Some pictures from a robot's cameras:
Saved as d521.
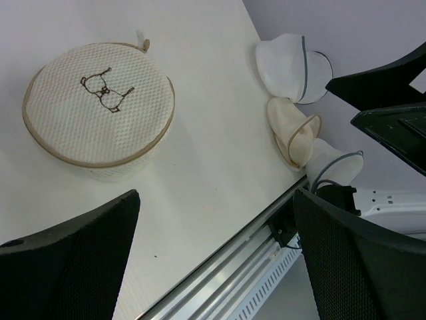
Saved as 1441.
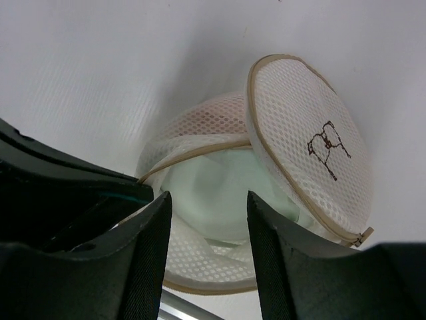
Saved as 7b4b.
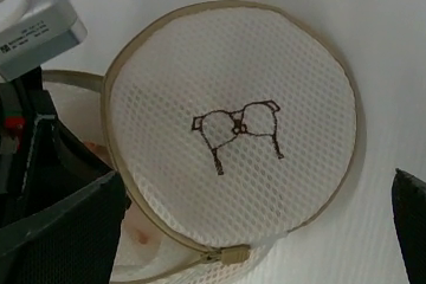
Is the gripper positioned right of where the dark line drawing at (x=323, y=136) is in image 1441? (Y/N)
N.

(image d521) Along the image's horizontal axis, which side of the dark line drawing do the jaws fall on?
Right.

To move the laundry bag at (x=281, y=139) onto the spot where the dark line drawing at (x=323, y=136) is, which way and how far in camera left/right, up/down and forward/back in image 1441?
43 mm to the right, 6 mm up, 38 mm forward.

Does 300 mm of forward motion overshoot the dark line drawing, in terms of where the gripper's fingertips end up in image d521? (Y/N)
Y.

